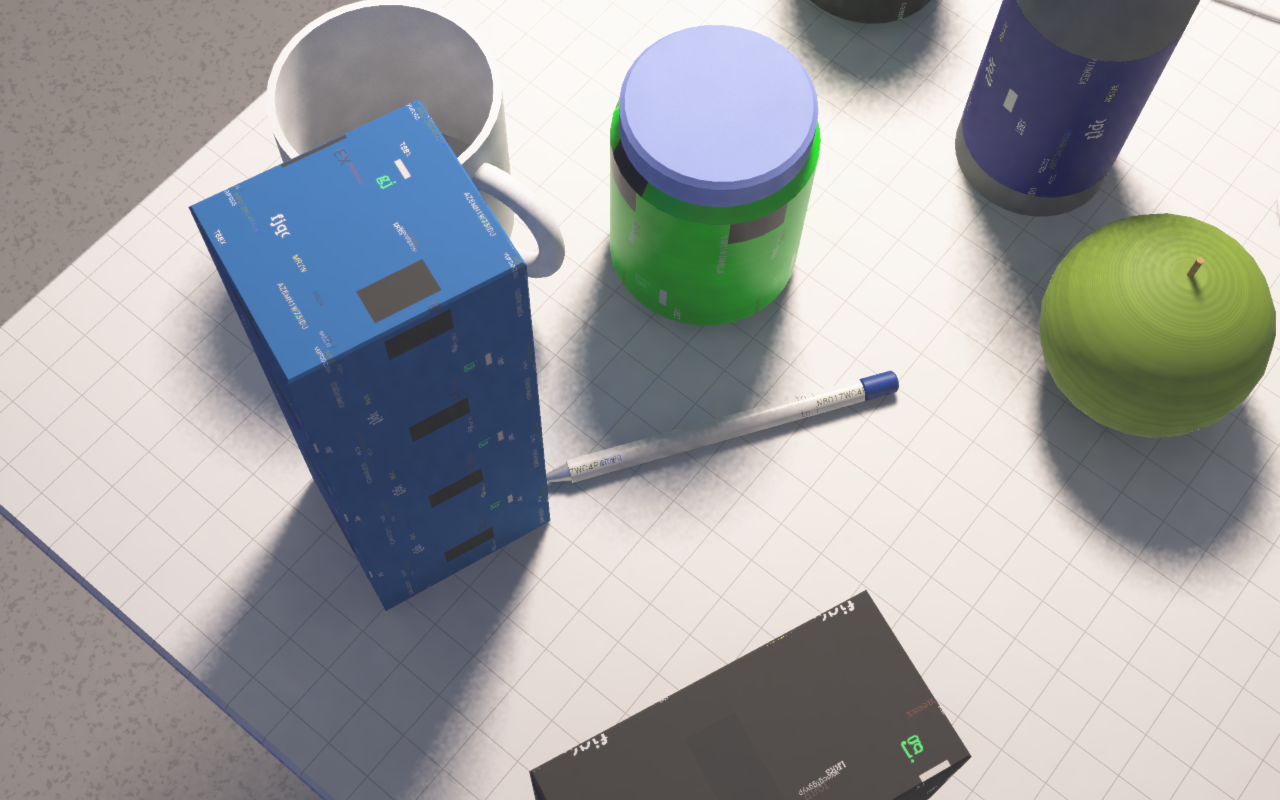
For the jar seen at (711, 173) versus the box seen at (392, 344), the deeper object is the jar.
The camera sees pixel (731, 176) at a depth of 53.1 centimetres.
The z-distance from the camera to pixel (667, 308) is 60.9 centimetres.
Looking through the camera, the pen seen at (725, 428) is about 59.4 centimetres away.
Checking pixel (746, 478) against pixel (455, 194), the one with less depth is pixel (455, 194).
